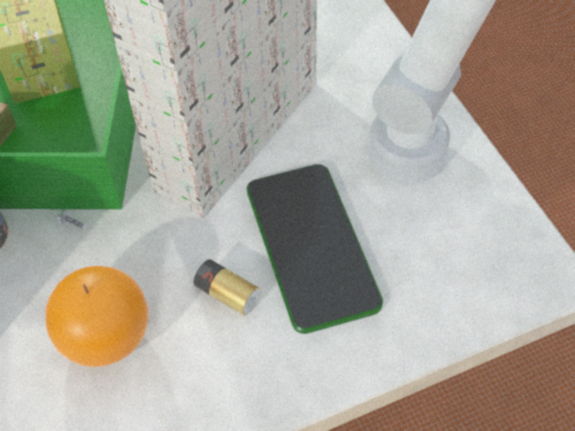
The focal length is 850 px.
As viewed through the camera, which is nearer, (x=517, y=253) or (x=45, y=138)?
(x=517, y=253)

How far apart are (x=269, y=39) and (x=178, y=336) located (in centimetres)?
25.5

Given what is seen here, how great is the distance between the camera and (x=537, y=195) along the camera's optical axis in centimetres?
169.3

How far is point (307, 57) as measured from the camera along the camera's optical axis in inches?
31.23

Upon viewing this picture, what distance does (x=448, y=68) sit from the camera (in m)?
0.659

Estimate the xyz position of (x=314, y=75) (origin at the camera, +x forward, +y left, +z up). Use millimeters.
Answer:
(826, -26, 136)

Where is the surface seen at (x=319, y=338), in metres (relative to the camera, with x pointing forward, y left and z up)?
(0.679, -0.025, -0.099)

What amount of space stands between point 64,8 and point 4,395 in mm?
440

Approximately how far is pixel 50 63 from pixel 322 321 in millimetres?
363

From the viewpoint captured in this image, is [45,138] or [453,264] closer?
[453,264]

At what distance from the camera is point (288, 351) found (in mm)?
674

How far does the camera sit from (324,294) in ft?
2.274

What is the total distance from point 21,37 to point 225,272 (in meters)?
0.301

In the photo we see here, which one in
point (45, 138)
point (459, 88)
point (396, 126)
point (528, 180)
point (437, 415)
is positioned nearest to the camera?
point (396, 126)

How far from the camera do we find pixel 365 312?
2.242 feet

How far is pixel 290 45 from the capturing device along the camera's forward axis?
0.748m

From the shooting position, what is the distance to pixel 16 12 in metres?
0.801
